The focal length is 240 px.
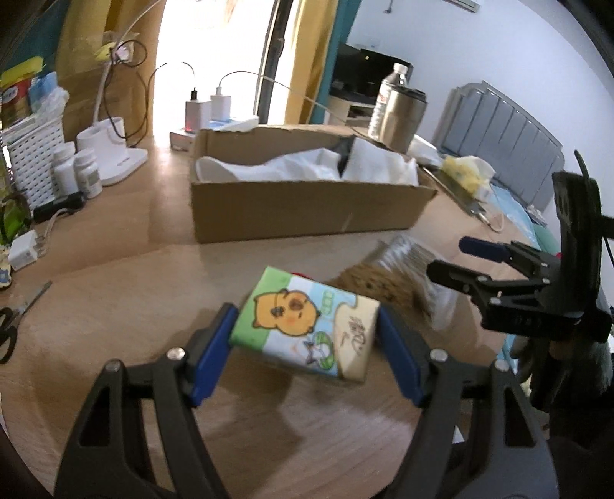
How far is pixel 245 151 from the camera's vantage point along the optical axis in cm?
25.9

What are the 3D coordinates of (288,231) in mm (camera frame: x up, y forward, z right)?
(16, 221, -16)

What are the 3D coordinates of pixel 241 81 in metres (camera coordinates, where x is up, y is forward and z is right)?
(0.993, 1.111, -0.382)

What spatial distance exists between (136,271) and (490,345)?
1.152 feet

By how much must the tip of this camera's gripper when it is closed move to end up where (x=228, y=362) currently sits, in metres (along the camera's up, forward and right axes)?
(-0.040, 0.004, -0.050)

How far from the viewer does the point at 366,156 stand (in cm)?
28.0

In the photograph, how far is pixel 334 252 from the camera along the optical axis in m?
0.23

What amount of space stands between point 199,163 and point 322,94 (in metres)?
1.10

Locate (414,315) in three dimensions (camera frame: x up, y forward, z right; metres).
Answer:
(-0.061, 0.190, 0.099)

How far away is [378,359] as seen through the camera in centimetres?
15.6

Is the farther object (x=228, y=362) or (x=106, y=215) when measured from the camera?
(x=106, y=215)

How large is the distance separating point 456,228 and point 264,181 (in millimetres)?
311

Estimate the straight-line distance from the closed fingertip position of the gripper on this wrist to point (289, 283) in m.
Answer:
0.02

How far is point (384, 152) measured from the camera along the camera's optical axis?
0.28 m

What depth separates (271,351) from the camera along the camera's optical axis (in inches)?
3.63

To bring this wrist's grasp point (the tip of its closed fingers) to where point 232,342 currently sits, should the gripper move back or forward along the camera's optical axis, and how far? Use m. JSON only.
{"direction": "back", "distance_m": 0.035}

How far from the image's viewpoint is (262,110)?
118.3 centimetres

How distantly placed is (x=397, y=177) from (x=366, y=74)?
1.85m

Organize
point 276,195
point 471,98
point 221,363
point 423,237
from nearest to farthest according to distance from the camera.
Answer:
point 221,363 < point 276,195 < point 423,237 < point 471,98

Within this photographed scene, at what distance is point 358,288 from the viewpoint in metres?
0.16

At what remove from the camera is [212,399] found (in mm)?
114

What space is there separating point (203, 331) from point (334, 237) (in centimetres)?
17.9

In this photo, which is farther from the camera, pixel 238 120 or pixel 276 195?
pixel 238 120

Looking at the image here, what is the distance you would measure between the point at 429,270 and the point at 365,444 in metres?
0.14

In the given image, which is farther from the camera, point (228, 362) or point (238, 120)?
point (238, 120)

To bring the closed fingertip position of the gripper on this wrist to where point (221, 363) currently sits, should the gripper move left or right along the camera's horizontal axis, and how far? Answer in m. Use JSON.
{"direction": "left", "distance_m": 0.035}

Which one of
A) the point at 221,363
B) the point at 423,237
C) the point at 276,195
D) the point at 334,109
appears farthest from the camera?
the point at 334,109
